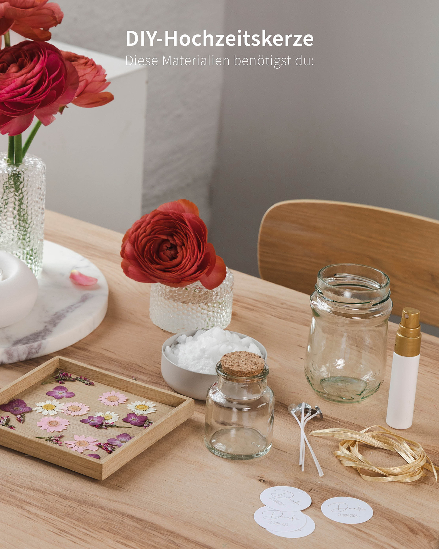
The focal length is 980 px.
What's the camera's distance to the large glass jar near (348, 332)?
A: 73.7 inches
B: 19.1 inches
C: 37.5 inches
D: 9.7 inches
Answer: C
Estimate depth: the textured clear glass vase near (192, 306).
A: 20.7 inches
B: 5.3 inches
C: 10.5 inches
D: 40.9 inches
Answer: D
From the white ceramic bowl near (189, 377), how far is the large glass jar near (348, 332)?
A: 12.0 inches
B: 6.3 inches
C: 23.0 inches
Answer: B
